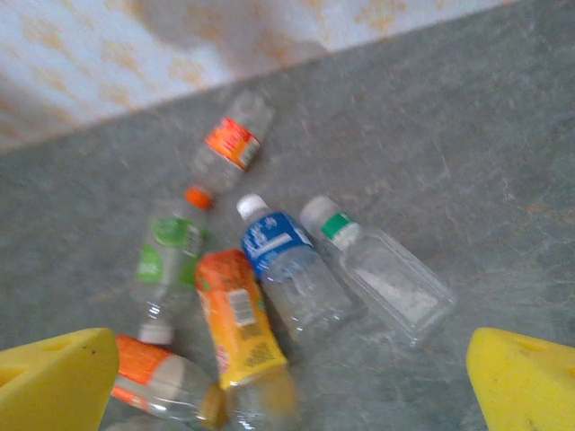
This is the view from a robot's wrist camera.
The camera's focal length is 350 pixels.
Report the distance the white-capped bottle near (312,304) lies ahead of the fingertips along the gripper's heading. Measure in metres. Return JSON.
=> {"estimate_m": 0.178}
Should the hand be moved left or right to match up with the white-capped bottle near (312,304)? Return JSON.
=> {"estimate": "right"}
